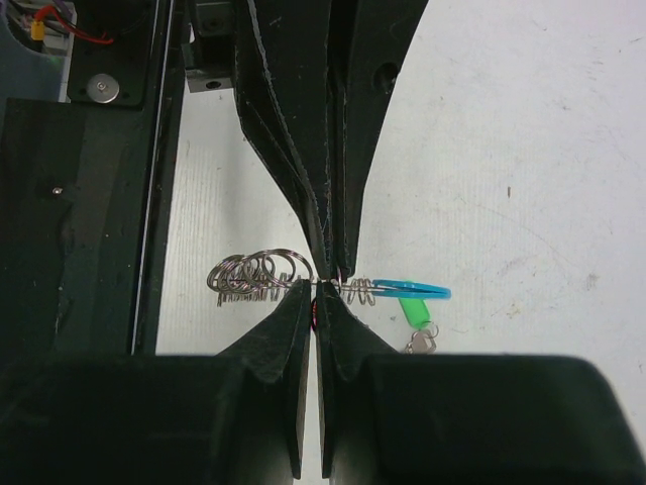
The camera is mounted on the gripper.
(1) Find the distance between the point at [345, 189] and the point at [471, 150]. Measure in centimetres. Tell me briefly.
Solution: Straight-line distance, the point at [345, 189] to the point at [471, 150]: 34 cm.
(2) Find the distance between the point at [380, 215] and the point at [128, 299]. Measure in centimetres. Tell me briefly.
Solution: Straight-line distance, the point at [380, 215] to the point at [128, 299]: 25 cm.
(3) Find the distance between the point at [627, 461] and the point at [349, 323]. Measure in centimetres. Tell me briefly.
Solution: Straight-line distance, the point at [627, 461] to the point at [349, 323]: 7 cm.
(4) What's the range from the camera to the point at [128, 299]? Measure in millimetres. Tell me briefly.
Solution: Looking through the camera, the point at [128, 299] is about 366 mm away.
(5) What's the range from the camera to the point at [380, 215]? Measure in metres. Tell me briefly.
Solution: The distance between the lens and the point at [380, 215] is 0.40 m.
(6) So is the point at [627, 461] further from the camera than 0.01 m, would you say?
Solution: Yes
